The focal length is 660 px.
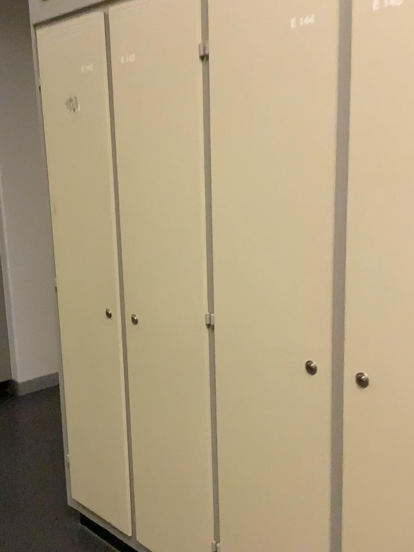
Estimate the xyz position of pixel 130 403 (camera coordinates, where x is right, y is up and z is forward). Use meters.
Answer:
(-0.25, -0.41, 2.14)

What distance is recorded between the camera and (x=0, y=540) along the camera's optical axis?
2.42 metres

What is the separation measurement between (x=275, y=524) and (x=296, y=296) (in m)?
0.62

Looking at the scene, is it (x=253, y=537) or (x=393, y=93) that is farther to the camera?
(x=253, y=537)

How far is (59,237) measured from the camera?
2174mm

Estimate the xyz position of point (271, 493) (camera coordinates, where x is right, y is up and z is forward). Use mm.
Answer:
(168, -564, 1718)

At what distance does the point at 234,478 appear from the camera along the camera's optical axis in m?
1.81

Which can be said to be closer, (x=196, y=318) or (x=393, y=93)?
(x=393, y=93)

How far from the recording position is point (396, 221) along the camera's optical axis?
135cm

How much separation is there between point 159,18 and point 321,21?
20.8 inches

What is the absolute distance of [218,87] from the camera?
163 centimetres

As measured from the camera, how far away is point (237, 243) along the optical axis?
1673mm

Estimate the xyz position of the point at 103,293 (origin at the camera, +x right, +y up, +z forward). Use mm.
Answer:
(-341, -58, 2164)

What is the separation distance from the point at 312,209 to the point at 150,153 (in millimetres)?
571

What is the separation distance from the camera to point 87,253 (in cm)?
215

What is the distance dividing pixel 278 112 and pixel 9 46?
107 inches

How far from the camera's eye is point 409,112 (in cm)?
129

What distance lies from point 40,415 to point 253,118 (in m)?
2.54

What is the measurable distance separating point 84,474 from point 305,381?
3.89 feet

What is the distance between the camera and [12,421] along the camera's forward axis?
353cm
